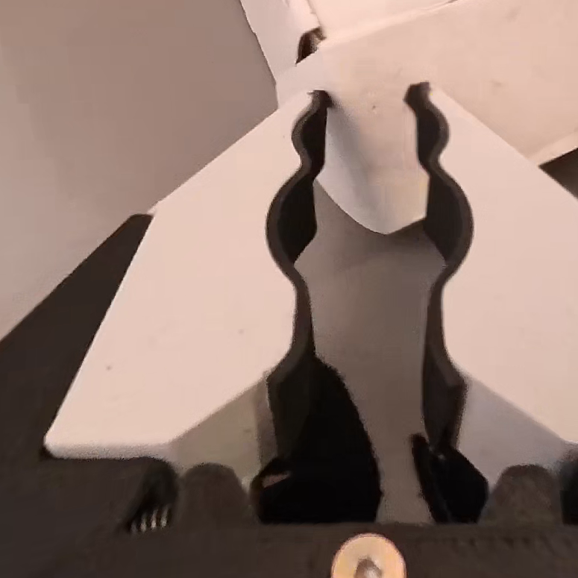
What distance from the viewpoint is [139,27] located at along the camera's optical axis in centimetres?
18.9

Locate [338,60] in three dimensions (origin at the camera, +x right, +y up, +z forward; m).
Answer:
(0.013, 0.056, 0.136)

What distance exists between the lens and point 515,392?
69mm

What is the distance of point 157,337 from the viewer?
81 millimetres

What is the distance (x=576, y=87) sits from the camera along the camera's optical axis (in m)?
0.152

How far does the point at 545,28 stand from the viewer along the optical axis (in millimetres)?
144

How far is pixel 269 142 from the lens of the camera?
110 mm

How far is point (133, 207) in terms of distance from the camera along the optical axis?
18.2 cm

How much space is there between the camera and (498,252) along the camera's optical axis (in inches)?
3.32

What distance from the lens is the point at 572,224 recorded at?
0.284 feet
